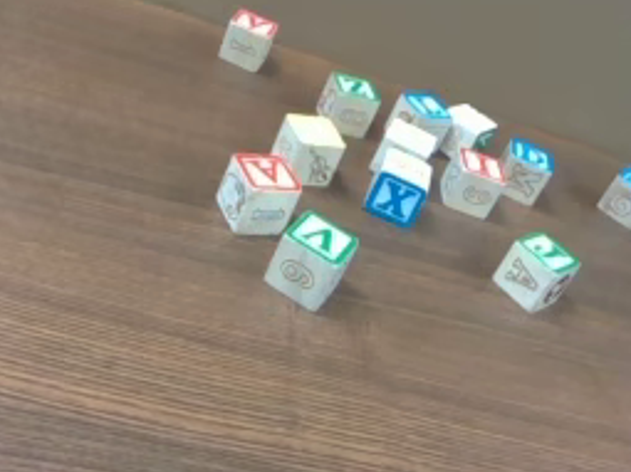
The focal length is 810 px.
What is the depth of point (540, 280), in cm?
44.0
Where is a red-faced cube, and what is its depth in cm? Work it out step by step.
Location: (476, 174)
Opposite edges: (458, 211), (487, 153)
Apparent size = √((487 − 458)² + (211 − 153)²) = 65 px
Physical size ≈ 4.1 cm
Depth = focal length × physical size ÷ apparent size = 810 × 4.1 ÷ 65 = 51.1 cm
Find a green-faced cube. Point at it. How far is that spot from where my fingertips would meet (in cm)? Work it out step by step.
Where the fingertips would meet: pixel (296, 419), depth ≈ 9.5 cm
Green-faced cube: pixel (315, 253), depth ≈ 37.3 cm
Ahead = object depth − fingertip depth = 37.3 − 9.5 = 27.8 cm
Right of the fingertips ≈ 0.6 cm
Down from the fingertips ≈ 2.1 cm
Total distance = √(ahead² + right² + down²) = √(27.8² + 0.6² + 2.1²) = 27.9 cm
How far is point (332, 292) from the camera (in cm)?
39.6
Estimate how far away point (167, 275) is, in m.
0.365
